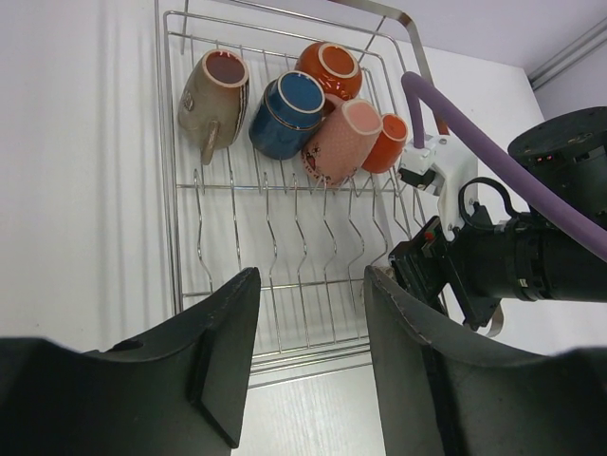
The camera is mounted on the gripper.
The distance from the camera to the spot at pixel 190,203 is 37.8 cm.
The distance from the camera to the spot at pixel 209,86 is 32.2 cm.
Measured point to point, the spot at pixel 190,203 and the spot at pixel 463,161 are 25.9 cm apart.
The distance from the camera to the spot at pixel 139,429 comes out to 5.6 cm.
